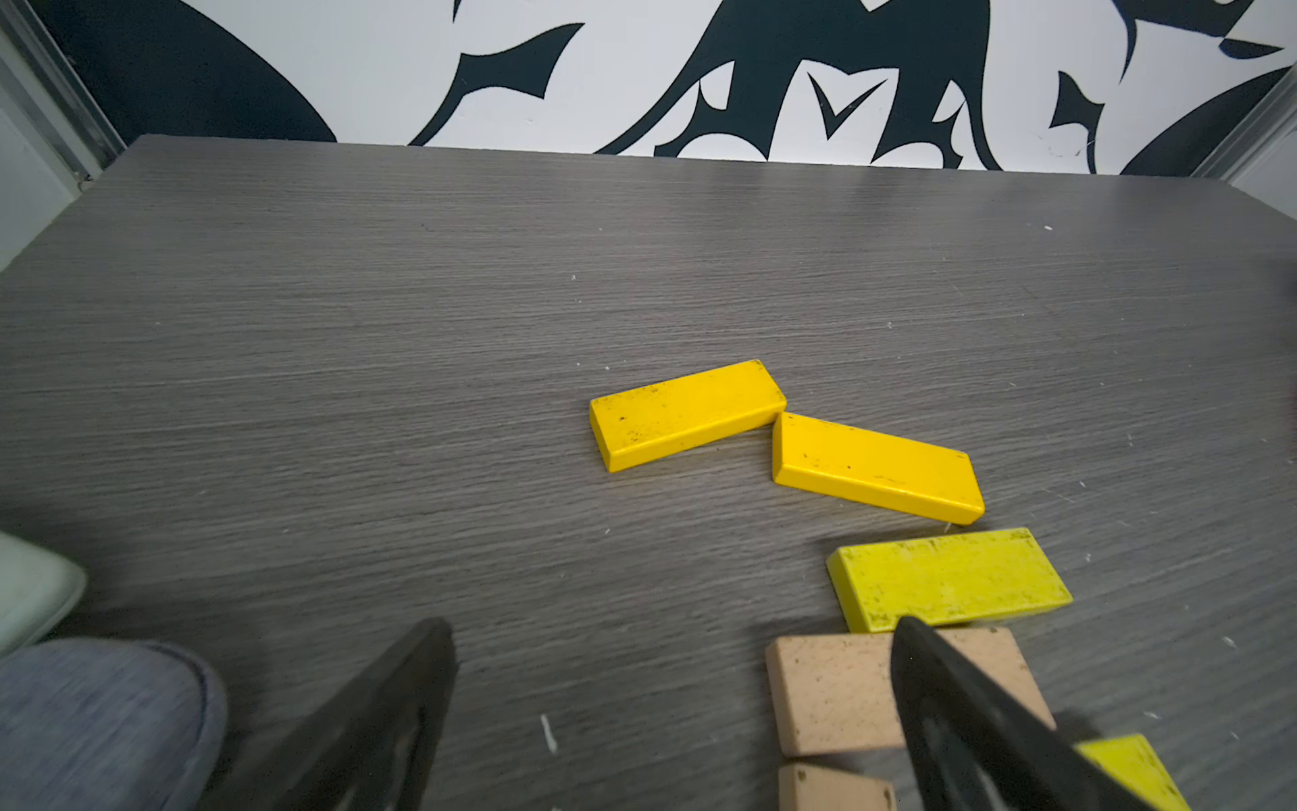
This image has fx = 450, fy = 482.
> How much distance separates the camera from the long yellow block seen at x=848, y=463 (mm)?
Approximately 200 mm.
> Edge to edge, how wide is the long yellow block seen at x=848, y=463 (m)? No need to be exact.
About 0.03 m across.
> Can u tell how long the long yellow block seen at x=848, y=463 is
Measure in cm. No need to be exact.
About 9 cm.
